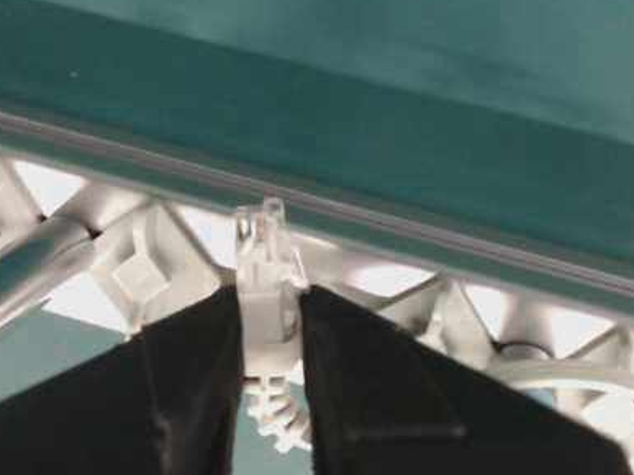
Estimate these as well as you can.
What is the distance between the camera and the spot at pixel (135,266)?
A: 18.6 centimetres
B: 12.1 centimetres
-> A
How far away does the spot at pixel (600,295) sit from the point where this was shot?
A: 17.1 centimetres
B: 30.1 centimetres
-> A
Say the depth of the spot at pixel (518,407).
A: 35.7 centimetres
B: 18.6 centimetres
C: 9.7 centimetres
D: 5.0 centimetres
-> C
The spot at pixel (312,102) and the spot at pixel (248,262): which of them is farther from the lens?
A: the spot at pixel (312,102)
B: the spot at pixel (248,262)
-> A
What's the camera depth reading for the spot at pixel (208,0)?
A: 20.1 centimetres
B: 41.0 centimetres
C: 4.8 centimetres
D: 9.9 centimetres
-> A
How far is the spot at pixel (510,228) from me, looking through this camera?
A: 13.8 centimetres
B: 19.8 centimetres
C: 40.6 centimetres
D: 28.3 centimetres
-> B
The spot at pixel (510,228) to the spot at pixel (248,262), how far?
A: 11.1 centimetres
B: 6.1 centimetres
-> B
